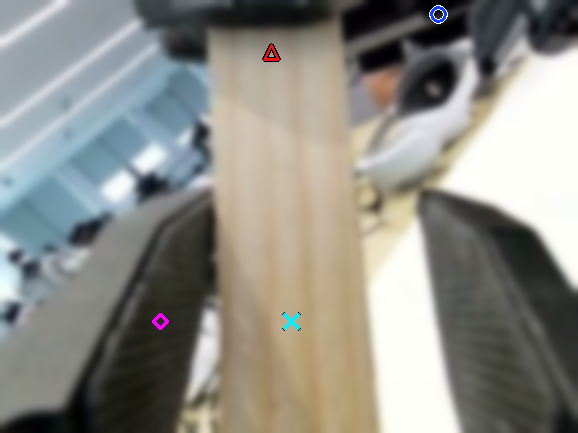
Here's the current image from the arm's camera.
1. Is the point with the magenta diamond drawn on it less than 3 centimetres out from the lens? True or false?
False
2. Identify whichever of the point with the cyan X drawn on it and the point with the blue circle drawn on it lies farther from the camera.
The point with the blue circle drawn on it
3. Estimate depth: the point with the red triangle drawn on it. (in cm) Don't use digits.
Ten centimetres
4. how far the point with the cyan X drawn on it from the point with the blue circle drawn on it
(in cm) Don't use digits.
Eight centimetres
